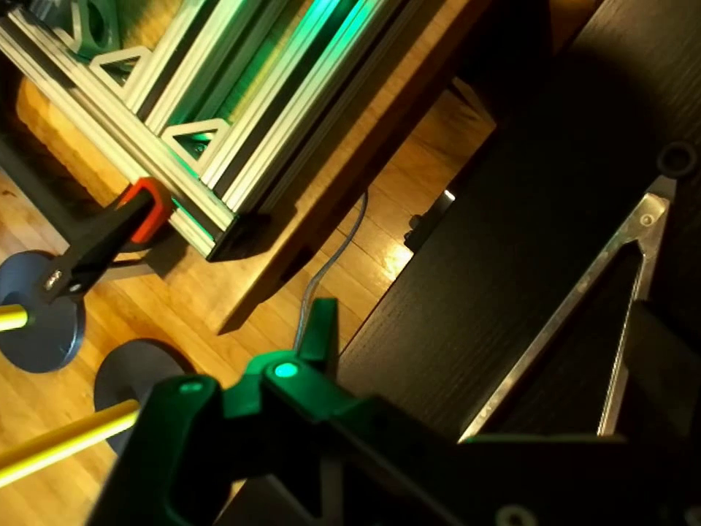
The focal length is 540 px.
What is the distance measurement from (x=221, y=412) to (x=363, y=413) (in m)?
0.032

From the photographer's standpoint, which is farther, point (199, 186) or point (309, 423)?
point (199, 186)

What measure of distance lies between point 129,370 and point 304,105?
150.1cm

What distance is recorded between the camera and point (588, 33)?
331 mm

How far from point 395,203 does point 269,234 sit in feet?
2.761

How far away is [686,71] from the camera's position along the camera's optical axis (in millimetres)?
311

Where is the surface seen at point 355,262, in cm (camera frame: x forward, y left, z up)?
(123.4, -1.2, 0.1)

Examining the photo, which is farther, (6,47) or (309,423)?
(6,47)

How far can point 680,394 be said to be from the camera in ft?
0.418

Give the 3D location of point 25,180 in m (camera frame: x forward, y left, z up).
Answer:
(0.436, 0.255, 0.065)

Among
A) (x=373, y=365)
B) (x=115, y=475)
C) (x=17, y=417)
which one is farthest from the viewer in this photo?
(x=17, y=417)

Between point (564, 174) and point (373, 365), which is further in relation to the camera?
point (373, 365)

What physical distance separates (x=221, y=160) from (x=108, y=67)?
13.7cm

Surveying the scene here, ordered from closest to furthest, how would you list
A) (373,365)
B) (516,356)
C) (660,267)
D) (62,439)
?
1. (660,267)
2. (516,356)
3. (373,365)
4. (62,439)

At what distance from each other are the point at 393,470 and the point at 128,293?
1679 mm

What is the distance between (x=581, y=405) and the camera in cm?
34.6

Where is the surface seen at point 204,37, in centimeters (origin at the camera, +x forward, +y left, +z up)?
(36.7, 9.8, 15.2)

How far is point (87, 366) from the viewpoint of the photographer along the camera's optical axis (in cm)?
173.0

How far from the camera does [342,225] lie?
4.068 feet

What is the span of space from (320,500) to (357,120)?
0.270 meters

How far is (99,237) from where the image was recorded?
1.188 ft

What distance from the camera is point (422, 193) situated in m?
1.160

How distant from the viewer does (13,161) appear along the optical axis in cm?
44.2
